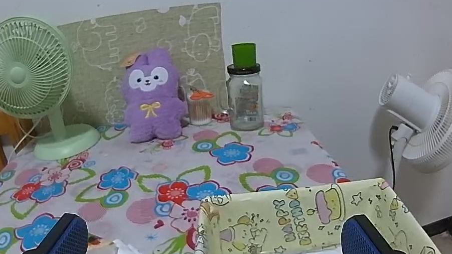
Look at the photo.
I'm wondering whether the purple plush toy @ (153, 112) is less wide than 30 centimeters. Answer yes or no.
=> Yes.
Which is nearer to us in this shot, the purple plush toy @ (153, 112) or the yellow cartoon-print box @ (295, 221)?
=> Between the purple plush toy @ (153, 112) and the yellow cartoon-print box @ (295, 221), the one more in the foreground is the yellow cartoon-print box.
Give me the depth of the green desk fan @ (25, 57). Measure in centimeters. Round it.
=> From the look of it, the green desk fan @ (25, 57) is 51 centimeters from the camera.
